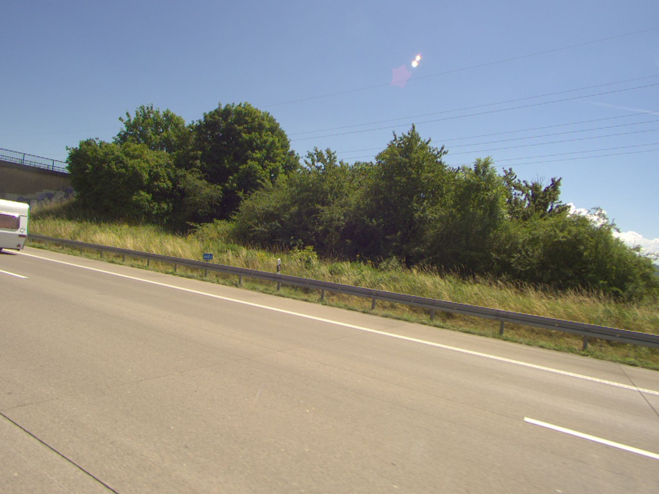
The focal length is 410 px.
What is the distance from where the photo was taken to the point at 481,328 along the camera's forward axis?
1381cm

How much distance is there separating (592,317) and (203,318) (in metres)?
12.0

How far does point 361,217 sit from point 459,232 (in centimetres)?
623

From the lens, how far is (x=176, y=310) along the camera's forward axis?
28.9 ft

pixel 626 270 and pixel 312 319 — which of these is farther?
pixel 626 270

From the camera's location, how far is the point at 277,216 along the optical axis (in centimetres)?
2605

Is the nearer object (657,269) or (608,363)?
(608,363)

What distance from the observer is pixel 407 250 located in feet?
70.9

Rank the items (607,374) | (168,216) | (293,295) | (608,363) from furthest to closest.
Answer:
(168,216) > (293,295) > (608,363) > (607,374)

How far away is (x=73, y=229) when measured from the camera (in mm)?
28903

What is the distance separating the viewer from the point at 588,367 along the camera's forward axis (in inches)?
346

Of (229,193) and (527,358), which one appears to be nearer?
(527,358)

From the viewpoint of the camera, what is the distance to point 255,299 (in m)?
13.0

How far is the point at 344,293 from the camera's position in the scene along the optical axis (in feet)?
46.6

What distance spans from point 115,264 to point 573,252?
21.4m

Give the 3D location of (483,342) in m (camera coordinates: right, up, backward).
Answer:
(3.85, -2.31, -10.27)

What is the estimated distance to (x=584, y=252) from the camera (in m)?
17.7

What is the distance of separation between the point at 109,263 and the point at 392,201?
14890mm

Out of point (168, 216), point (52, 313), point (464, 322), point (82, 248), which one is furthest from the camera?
point (168, 216)

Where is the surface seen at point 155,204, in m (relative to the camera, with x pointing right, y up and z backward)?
(-16.20, 3.80, -37.32)

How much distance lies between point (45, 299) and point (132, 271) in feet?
31.0

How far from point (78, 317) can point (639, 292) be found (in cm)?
1963

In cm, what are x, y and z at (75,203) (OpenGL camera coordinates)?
(-2355, 386, -3685)
